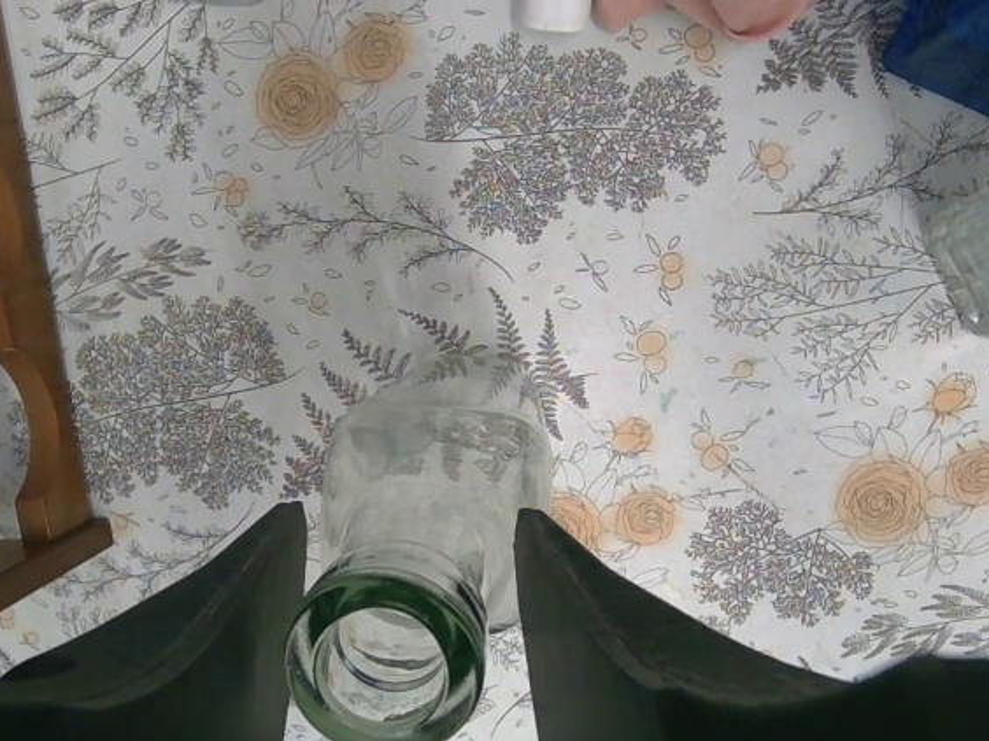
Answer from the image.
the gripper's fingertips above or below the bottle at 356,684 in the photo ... Above.
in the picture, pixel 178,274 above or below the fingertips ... Above.
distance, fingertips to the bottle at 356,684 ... 3.3 centimeters.
